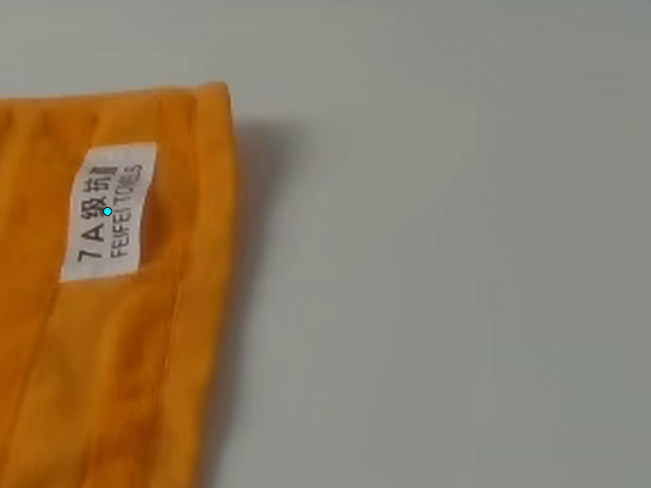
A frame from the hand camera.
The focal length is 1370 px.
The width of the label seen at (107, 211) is 2.7 centimeters.
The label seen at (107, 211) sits 51.1 centimeters from the camera.
